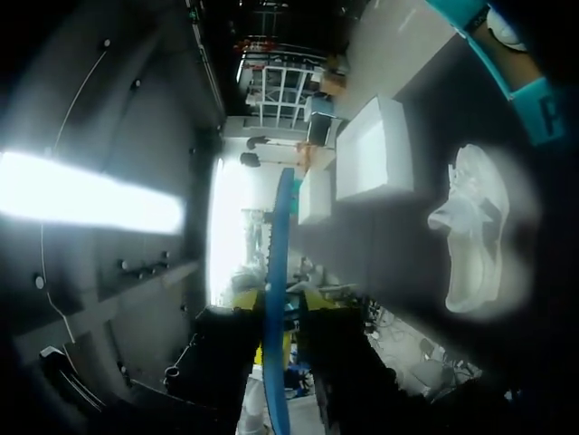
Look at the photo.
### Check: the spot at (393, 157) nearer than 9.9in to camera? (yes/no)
no

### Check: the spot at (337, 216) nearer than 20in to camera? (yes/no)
no

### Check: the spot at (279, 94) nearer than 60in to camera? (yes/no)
no

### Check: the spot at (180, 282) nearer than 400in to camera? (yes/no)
yes

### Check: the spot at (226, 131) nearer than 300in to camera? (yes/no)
yes

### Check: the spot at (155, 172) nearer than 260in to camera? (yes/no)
yes

